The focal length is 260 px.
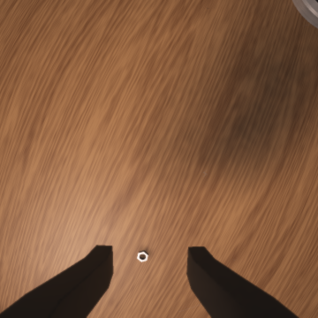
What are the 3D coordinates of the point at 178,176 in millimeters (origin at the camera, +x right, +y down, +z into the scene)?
(19, 16, 240)

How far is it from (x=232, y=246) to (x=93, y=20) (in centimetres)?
27.3

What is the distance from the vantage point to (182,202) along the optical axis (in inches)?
9.48

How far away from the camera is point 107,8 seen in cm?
23.8

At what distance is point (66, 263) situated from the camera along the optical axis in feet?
0.800

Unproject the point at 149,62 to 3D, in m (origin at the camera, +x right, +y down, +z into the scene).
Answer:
(-0.009, -0.094, 0.239)

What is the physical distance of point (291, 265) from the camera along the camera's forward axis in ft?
0.790

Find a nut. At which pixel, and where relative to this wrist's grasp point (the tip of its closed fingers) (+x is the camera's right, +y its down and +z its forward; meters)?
(142, 259), offset (-0.011, 0.040, 0.100)

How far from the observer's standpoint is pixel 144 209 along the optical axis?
9.51 inches

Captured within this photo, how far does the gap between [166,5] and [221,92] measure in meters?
0.109

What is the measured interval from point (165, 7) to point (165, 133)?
135 mm

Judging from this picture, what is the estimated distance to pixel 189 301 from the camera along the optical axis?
24.3 cm

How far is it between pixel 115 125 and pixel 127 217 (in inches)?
3.52

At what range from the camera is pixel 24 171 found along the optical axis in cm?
24.2

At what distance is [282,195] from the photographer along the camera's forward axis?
240 millimetres
